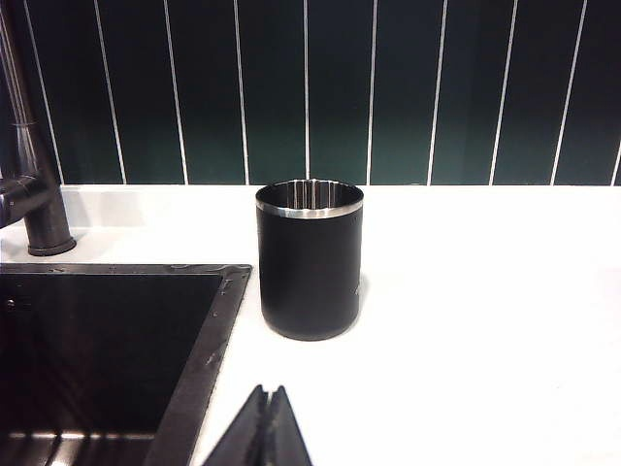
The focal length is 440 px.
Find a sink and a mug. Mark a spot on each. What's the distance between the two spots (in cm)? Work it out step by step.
Sink: at (98, 350), depth ≈ 47.0 cm
Mug: at (309, 258), depth ≈ 32.1 cm
Offset across the image ≈ 24.9 cm
Depth offset = 47.0 - 32.1 = 14.9 cm
Total distance = √(offset across the image² + depth offset²) = √(24.9² + 14.9²) = 29.0 cm
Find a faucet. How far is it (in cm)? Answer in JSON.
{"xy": [34, 185], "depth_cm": 46.4}
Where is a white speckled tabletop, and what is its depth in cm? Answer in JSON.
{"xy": [485, 311], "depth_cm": 39.0}
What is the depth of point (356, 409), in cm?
28.2
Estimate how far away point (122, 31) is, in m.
0.499
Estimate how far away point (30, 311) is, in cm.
45.4
